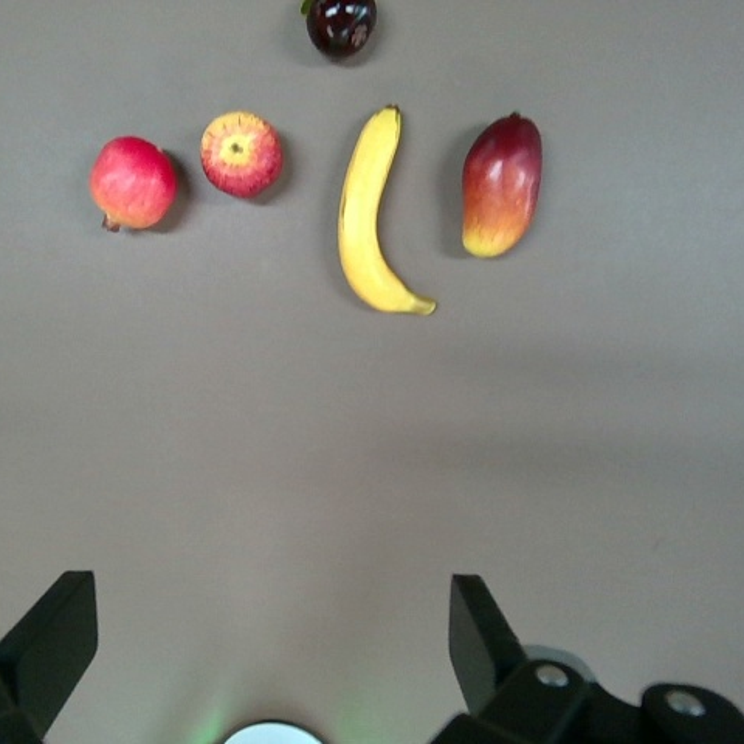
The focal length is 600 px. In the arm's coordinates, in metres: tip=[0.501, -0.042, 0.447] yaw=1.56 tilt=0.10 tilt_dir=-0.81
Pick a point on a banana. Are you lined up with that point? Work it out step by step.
Banana: at (371, 208)
Going straight down, the gripper lands at: (332, 369)
Gap right in the image ≈ 0.037 m
Gap up in the image ≈ 0.152 m
Image right, in the arm's axes = (cos(yaw), sin(yaw)) = (cos(1.56), sin(1.56)) = (0.011, 1.000)
Image up, in the arm's axes = (-sin(yaw), cos(yaw)) = (-1.000, 0.011)
Move = gap right * image right + gap up * image up = 0.037 * (0.011, 1.000) + 0.152 * (-1.000, 0.011) = (-0.152, 0.039) m
New position = tip + move = (0.501, -0.042) + (-0.152, 0.039) = (0.349, -0.003) m
Length of the move = sqrt((-0.152)^2 + 0.039^2) = 0.157 m
Lined up (within 0.02 m)? 0.157 >= 0.02, so no
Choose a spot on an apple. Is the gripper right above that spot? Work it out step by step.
Apple: at (242, 154)
Going straight down, the gripper lands at: (332, 369)
Gap right in the image ≈ -0.073 m
Gap up in the image ≈ 0.197 m
Image right, in the arm's axes = (cos(yaw), sin(yaw)) = (cos(1.56), sin(1.56)) = (0.011, 1.000)
Image up, in the arm's axes = (-sin(yaw), cos(yaw)) = (-1.000, 0.011)
Move = gap right * image right + gap up * image up = -0.073 * (0.011, 1.000) + 0.197 * (-1.000, 0.011) = (-0.198, -0.071) m
New position = tip + move = (0.501, -0.042) + (-0.198, -0.071) = (0.303, -0.113) m
Length of the move = sqrt((-0.198)^2 + (-0.071)^2) = 0.210 m
Lined up (within 0.02 m)? 0.210 >= 0.02, so no
